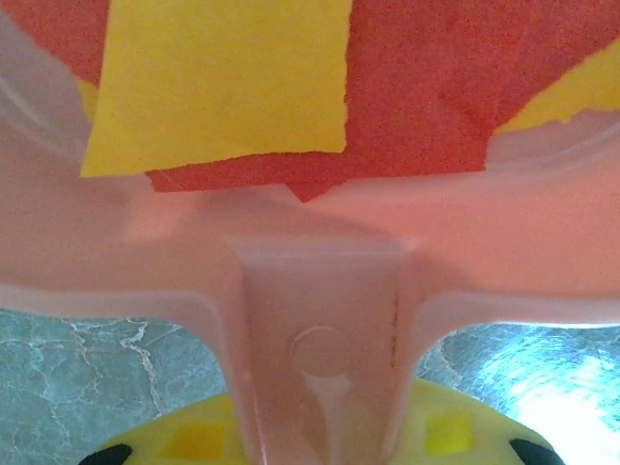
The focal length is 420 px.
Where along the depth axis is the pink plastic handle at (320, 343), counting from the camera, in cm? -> 6.4 cm.
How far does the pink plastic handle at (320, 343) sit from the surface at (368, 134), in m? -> 0.033 m.
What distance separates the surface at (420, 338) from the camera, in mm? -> 54 mm.
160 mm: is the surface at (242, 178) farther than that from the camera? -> No.
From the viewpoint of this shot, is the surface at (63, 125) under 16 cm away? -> Yes.
